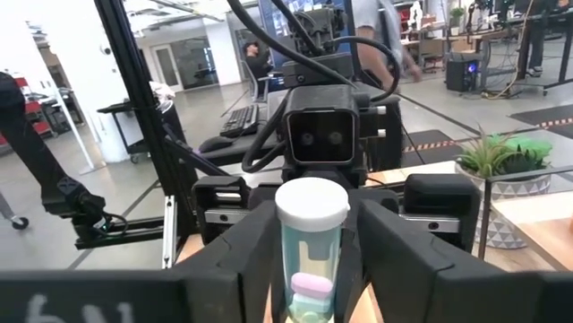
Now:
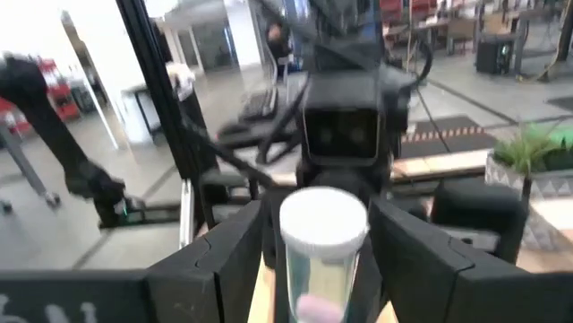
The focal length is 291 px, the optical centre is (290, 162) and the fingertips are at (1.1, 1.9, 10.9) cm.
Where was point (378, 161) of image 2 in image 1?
[354, 160]
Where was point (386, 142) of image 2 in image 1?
[361, 143]
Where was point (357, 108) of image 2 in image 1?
[335, 110]
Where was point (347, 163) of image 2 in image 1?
[328, 163]
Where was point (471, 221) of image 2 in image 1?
[435, 207]
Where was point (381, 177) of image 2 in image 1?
[358, 176]
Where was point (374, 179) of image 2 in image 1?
[352, 177]
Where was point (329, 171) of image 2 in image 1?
[311, 170]
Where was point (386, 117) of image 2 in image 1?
[359, 120]
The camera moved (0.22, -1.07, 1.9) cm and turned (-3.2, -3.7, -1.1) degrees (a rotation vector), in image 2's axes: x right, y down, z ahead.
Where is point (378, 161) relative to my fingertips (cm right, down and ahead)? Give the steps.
Same point in image 1: (354, 160)
Lens distortion: small
Corrected for the turn = (354, 160) rotated by (3.2, 3.7, 1.1) degrees = (374, 145)
Disparity in y = 145 − 161 = -16 px
Pixels from centre = 145 − 162 = -17 px
Depth = (focal length × move down − pixels from centre × move ahead) / disparity = (291 × (-1.07) − (-17) × 1.9) / (-16) = (-311.37 − (-32.3)) / (-16) = -279.07 / (-16) = 17.4 cm
Right of the camera = (x − centre x) × depth / focal length = (378 − 290) × 17.4 / 291 = 5.3 cm
Down from the camera = (y − centre y) × depth / focal length = (161 − 162) × 17.4 / 291 = -0.1 cm
Offset = (right, down, depth) − fingertips = (5.3, -0.1, 17.4) − (1.1, 1.9, 10.9) = (4.2, -2.0, 6.5) cm
Between the fingers? no
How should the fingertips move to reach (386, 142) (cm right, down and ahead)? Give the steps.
Same point in image 1: (361, 143)
Lens distortion: small
Corrected for the turn = (361, 143) rotated by (3.2, 3.7, 1.1) degrees = (382, 128)
Disparity in y = 128 − 142 = -14 px
Pixels from centre = 128 − 162 = -34 px
Depth = (focal length × move down − pixels from centre × move ahead) / disparity = (291 × (-1.07) − (-34) × 1.9) / (-14) = (-311.37 − (-64.6)) / (-14) = -246.77 / (-14) = 17.6 cm
Right of the camera = (x − centre x) × depth / focal length = (386 − 290) × 17.6 / 291 = 5.8 cm
Down from the camera = (y − centre y) × depth / focal length = (142 − 162) × 17.6 / 291 = -1.2 cm
Offset = (right, down, depth) − fingertips = (5.8, -1.2, 17.6) − (1.1, 1.9, 10.9) = (4.7, -3.1, 6.7) cm
Between the fingers? no
